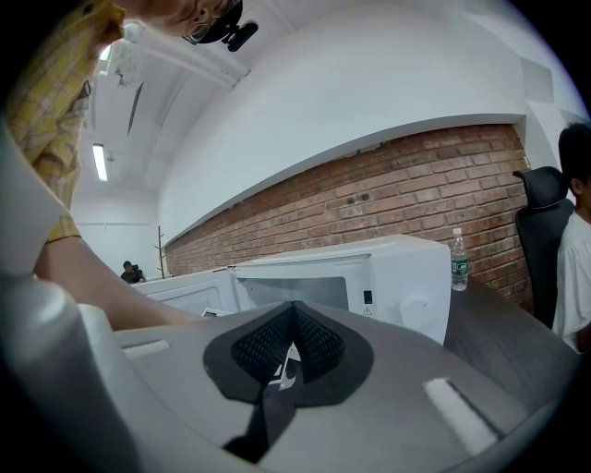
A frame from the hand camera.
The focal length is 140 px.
> is the spot at pixel [295, 123] further away than 94 cm from cam
Return JSON.
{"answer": false}
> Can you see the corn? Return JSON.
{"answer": false}
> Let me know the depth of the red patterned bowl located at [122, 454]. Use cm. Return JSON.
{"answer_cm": null}
> Please report the distance between the lens and the spot at pixel [402, 221]. Use cm. Return JSON.
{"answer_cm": 53.2}
> Quick one: depth of the microwave located at [388, 277]? Use cm. Return JSON.
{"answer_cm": 15.2}
